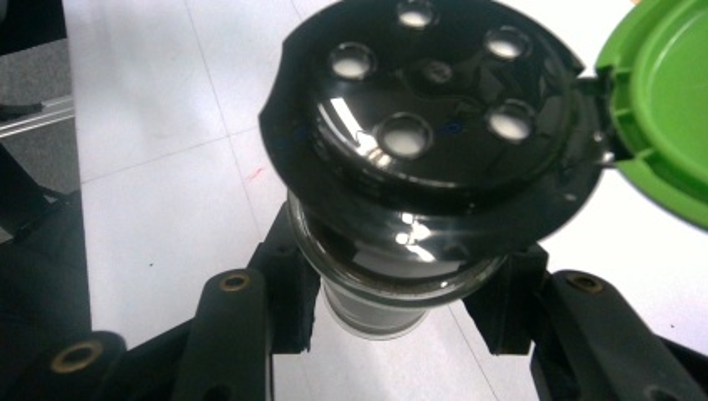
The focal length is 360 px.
Any shaker in view? True or false?
Answer: True
Find the depth of point 252,229. [meters]
Answer: About 0.240 meters
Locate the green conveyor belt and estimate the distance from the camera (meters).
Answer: Not in this picture
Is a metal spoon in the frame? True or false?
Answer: False
